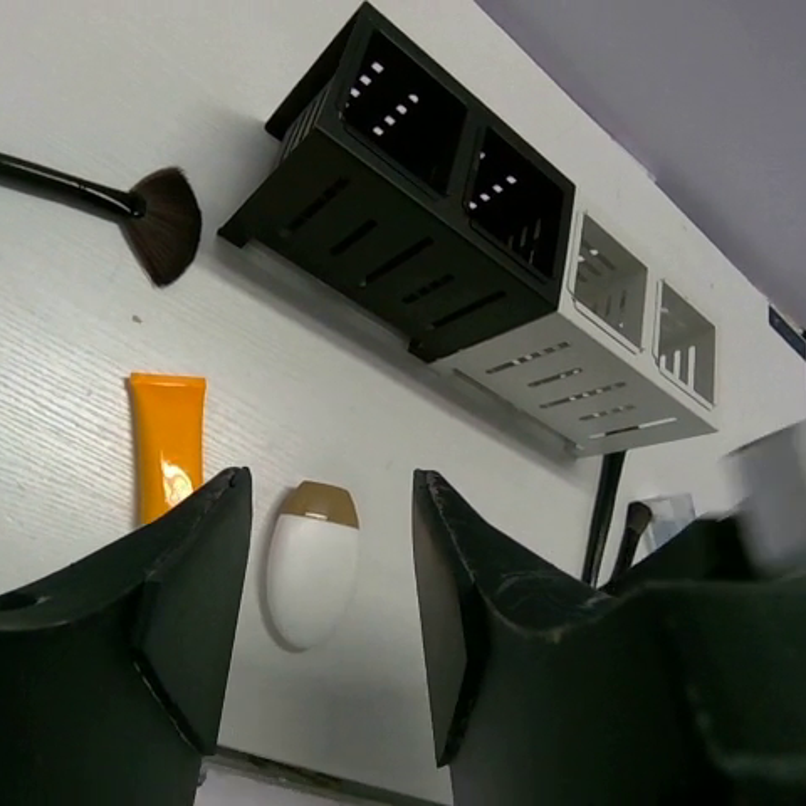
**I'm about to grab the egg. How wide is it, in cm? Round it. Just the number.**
6

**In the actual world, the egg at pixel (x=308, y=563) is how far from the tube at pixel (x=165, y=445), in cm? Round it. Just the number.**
11

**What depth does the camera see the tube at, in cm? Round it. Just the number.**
38

